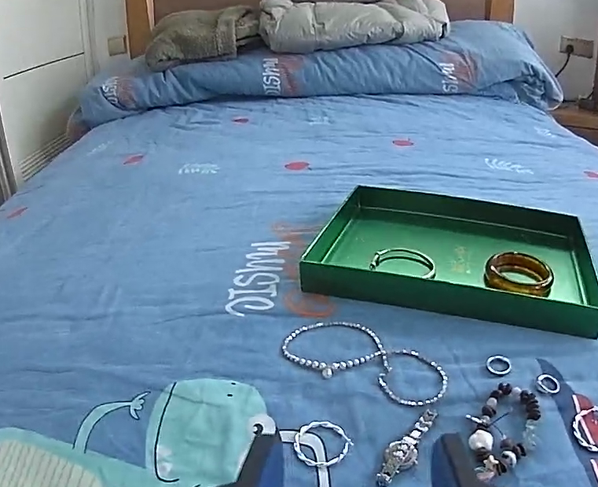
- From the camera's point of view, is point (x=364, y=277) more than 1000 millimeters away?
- nope
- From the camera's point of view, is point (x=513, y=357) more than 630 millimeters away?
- nope
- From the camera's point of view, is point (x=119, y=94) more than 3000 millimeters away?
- nope
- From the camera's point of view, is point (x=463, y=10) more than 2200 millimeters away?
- nope
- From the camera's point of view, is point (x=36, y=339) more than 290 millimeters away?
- yep
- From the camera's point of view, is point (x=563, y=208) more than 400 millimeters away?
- yep
